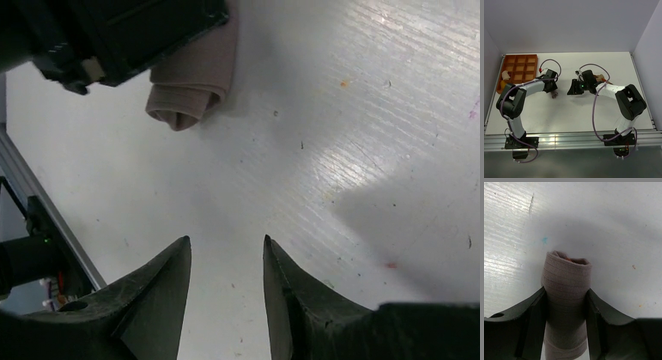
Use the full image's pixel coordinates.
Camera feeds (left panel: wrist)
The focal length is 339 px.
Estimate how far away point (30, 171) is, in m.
0.527
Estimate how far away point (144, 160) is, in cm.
30.0
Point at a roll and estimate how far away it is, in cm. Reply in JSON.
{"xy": [192, 80], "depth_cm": 19.7}
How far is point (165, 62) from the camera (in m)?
0.196
